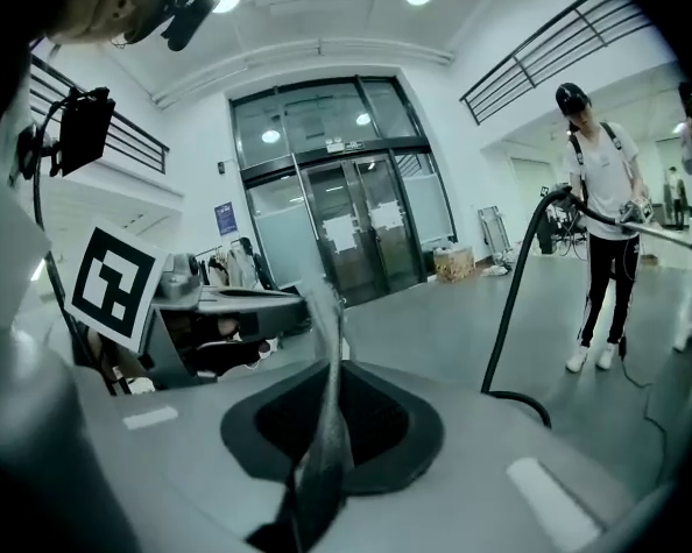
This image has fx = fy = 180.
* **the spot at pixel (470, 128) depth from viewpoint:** 2.65 meters.
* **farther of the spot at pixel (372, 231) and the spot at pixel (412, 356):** The spot at pixel (372, 231).
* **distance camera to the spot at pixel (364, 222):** 2.87 meters.
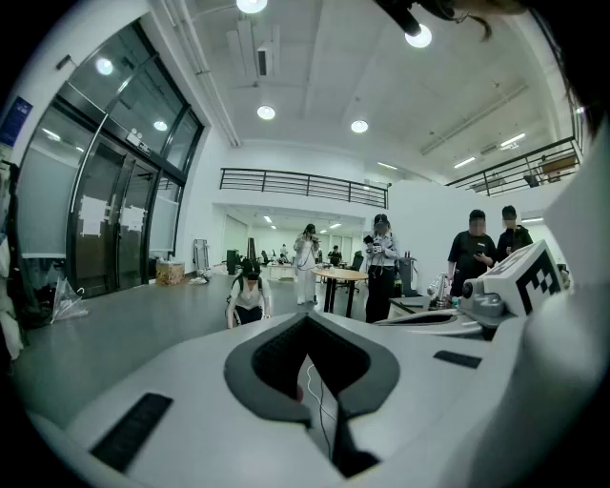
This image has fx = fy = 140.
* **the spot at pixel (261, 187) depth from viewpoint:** 4.67 meters.
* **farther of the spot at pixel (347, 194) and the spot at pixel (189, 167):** The spot at pixel (347, 194).
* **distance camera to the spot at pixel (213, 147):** 3.70 meters.
